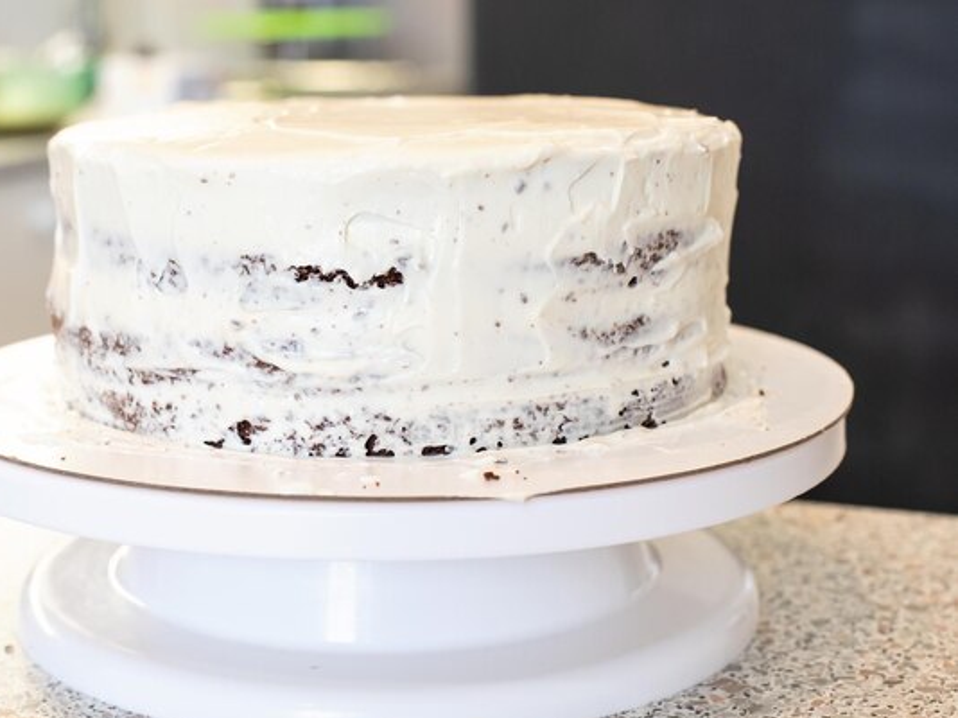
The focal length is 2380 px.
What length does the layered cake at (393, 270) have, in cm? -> 20.9cm.
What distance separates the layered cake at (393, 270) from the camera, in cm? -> About 72.5cm.
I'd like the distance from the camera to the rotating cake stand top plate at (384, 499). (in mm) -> Roughly 670mm.
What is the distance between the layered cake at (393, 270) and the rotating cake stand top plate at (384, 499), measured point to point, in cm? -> Looks like 8.6cm.
